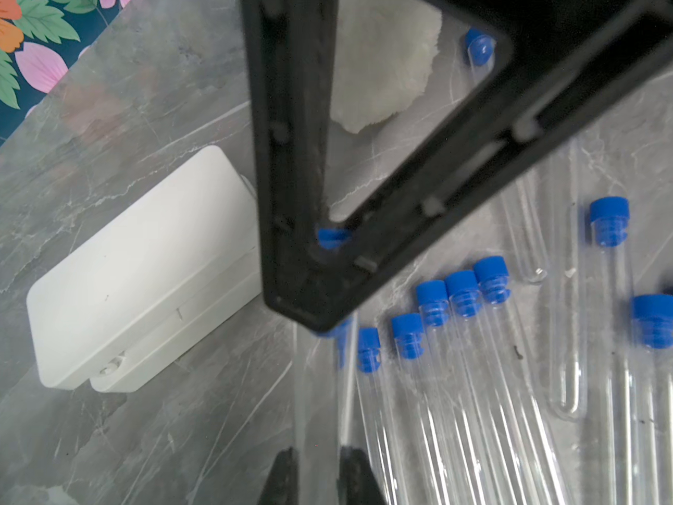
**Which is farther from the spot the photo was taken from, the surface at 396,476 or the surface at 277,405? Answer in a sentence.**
The surface at 277,405 sits farther back.

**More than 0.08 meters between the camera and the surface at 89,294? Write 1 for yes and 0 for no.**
1

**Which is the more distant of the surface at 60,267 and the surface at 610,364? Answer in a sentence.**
The farther one is the surface at 60,267.

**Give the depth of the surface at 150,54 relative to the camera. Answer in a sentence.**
The surface at 150,54 sits about 0.34 meters away.

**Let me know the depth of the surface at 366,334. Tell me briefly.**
About 0.19 meters from the camera.

